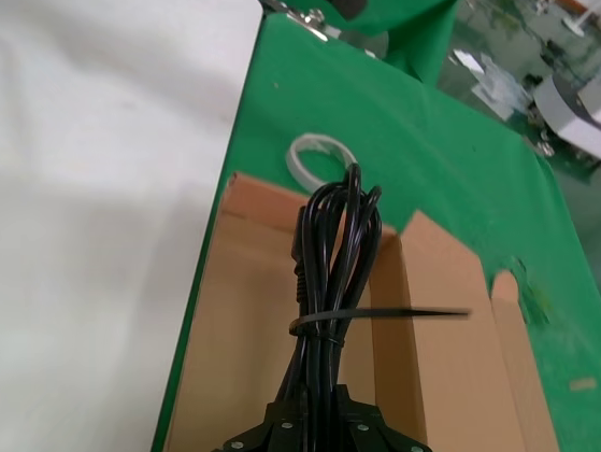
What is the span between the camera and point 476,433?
0.360 metres

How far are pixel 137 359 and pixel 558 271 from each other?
59.7 centimetres

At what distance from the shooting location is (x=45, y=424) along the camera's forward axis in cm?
25.3

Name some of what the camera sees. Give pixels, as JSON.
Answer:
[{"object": "cord", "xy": [330, 271]}]

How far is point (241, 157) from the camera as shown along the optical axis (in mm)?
465

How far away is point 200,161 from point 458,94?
2.513m

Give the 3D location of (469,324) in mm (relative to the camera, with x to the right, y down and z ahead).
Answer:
(180, 105, 445)

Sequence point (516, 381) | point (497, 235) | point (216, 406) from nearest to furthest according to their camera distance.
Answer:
point (216, 406)
point (516, 381)
point (497, 235)

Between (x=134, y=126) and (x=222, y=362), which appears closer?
(x=222, y=362)

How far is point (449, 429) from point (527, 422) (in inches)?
6.06

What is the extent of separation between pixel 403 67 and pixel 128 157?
3.921ft

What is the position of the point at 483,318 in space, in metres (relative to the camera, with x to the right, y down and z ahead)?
(0.208, 0.105, 0.475)

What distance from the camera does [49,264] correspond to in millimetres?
309

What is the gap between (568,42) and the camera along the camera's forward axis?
460.0 cm

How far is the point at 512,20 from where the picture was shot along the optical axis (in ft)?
13.574

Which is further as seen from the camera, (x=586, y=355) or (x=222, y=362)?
(x=586, y=355)

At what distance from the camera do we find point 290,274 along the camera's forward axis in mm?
403

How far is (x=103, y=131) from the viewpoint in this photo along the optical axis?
0.399 meters
